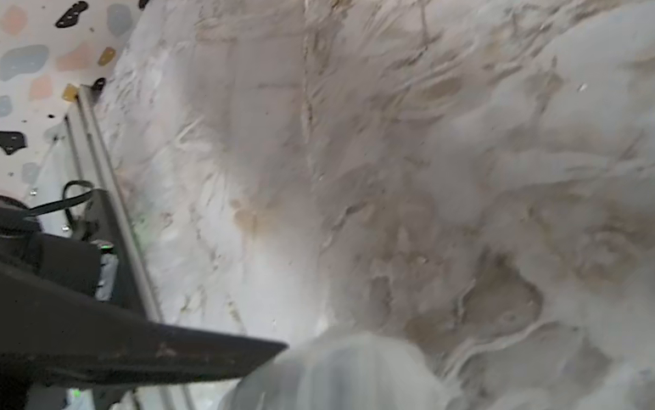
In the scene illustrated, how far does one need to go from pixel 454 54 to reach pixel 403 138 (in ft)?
0.156

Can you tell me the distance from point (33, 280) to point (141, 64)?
494 millimetres

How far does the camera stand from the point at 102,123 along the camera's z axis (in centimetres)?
62.7

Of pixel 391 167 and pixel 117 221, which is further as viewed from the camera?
pixel 117 221

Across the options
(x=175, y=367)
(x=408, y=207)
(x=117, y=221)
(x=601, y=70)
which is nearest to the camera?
(x=175, y=367)

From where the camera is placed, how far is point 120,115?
1.954 ft

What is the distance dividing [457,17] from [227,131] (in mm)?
204

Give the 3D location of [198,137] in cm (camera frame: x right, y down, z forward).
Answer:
(-10.4, -5.3, 45.8)

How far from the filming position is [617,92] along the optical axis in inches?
8.54

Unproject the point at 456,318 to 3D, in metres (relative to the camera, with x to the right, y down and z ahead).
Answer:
(0.055, 0.043, 0.250)

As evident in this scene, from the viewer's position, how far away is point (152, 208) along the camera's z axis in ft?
1.594

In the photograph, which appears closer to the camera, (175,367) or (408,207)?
(175,367)

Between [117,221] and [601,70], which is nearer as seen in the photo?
[601,70]

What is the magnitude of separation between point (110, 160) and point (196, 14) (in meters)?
0.168

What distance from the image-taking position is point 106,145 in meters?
0.603

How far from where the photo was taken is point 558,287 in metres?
0.220

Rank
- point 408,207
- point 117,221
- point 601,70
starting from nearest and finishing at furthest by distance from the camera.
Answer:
point 601,70, point 408,207, point 117,221

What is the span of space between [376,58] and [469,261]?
0.427ft

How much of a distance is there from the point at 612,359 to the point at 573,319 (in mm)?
18

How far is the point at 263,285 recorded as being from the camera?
352mm

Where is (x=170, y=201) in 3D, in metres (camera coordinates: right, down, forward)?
(-0.126, -0.005, 0.464)

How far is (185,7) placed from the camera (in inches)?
21.37

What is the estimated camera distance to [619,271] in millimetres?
204
